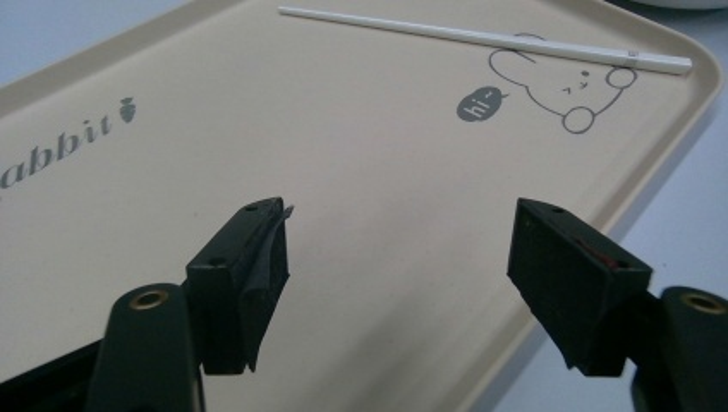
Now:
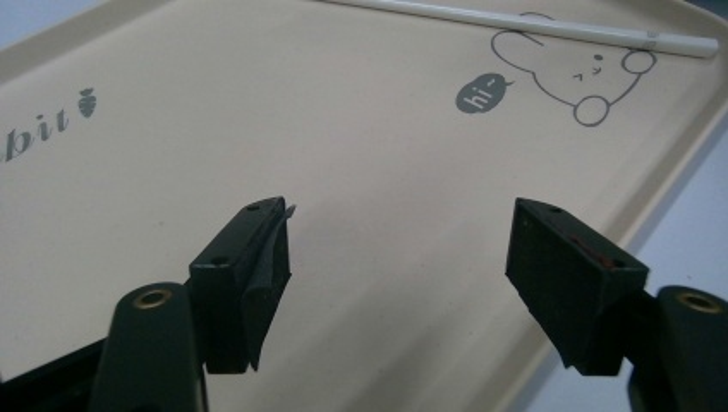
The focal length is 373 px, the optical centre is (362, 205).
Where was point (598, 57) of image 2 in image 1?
[585, 73]
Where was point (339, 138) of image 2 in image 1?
[352, 142]
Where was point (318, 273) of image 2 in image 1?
[334, 258]
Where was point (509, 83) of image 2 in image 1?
[504, 95]
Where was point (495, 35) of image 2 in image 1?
[492, 53]
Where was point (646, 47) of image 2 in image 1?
[627, 64]
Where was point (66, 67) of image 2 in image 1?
[108, 79]
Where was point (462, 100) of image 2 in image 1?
[463, 110]
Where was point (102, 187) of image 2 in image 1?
[142, 183]
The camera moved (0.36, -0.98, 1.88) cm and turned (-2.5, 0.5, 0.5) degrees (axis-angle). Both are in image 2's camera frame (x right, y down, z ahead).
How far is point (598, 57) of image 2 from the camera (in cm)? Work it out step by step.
Match in image 1: (585, 73)
Lens distortion: small
Corrected for the turn = (585, 73) rotated by (2.5, -0.5, -0.5) degrees = (583, 53)
Disparity in x = 583 - 598 = -15 px
Pixels from centre = 583 - 362 = 221 px
Depth = (focal length * move right - pixels from centre * move ahead) / disparity = (373 * 0.36 - 221 * 1.88) / (-15) = (134.28 - 415.48) / (-15) = -281.2 / (-15) = 18.7 cm
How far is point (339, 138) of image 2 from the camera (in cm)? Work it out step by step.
Match in image 1: (352, 142)
Lens distortion: small
Corrected for the turn = (352, 142) rotated by (2.5, -0.5, -0.5) degrees = (348, 125)
Disparity in y = 125 - 138 = -13 px
Pixels from centre = 125 - 205 = -80 px
Depth = (focal length * move down - pixels from centre * move ahead) / disparity = (373 * (-0.98) - (-80) * 1.88) / (-13) = (-365.54 - (-150.4)) / (-13) = -215.14 / (-13) = 16.5 cm
